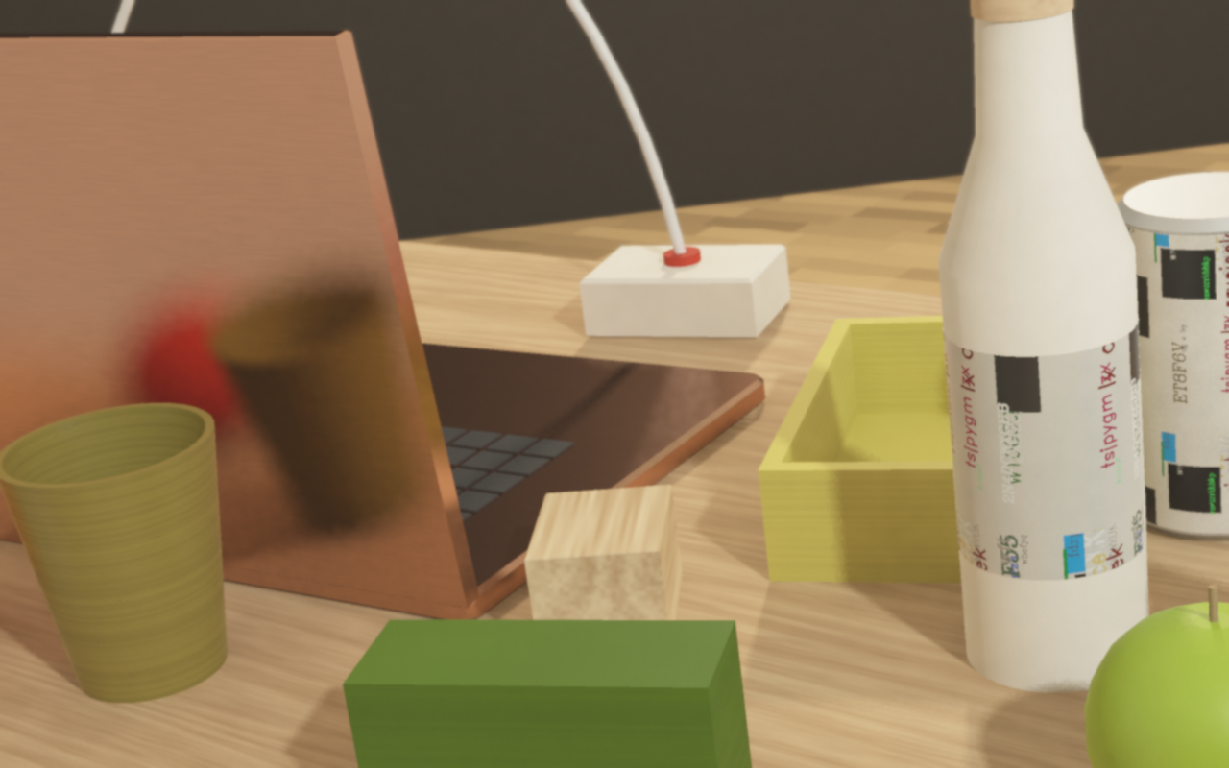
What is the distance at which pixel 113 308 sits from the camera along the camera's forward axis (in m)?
0.79

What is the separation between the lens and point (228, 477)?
79.9 cm

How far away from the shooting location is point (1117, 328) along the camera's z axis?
63.3 centimetres

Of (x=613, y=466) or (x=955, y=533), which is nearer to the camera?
(x=955, y=533)

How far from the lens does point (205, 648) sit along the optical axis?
74.7cm

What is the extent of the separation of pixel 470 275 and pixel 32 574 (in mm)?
392

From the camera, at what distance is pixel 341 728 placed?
2.312ft

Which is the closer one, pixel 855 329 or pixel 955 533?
pixel 955 533

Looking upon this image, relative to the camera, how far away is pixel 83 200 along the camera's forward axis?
0.77m

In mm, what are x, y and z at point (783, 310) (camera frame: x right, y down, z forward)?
(86, -37, 1063)

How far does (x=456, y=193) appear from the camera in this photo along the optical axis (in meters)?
3.76

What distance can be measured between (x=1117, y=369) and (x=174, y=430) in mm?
341

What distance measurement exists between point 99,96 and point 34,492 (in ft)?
0.47

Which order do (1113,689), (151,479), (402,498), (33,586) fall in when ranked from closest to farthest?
(1113,689) → (151,479) → (402,498) → (33,586)

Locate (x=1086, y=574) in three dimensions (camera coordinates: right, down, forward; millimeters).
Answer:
(148, 60, 654)

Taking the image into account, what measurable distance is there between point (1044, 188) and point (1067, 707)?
0.17m

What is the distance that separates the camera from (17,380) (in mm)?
841
